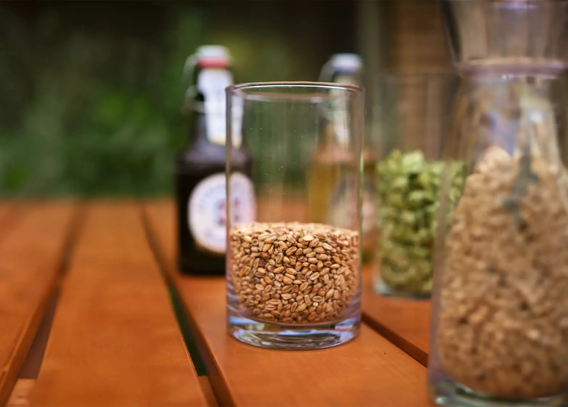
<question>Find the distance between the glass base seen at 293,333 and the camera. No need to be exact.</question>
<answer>approx. 56 cm</answer>
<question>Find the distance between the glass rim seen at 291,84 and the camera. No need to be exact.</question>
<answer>approx. 57 cm</answer>
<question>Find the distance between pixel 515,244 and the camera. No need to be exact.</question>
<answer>approx. 46 cm</answer>
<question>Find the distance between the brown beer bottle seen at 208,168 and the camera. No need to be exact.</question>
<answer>approx. 75 cm</answer>
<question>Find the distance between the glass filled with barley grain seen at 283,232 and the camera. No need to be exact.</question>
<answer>approx. 57 cm</answer>
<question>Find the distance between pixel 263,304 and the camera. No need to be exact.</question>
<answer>approx. 56 cm</answer>
